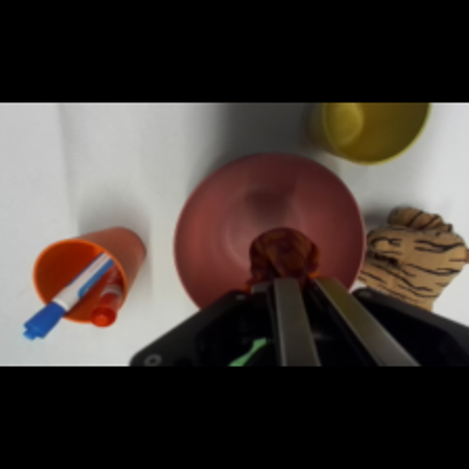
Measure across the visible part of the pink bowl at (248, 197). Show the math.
Actual span ~ 16.4 cm
Edges: (177, 238), (358, 214)
Span in pixels = sqrt((358 - 177)**2 + (238 - 214)**2) = 183 px
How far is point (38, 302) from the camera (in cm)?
30.8
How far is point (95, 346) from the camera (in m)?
0.326
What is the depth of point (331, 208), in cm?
24.6
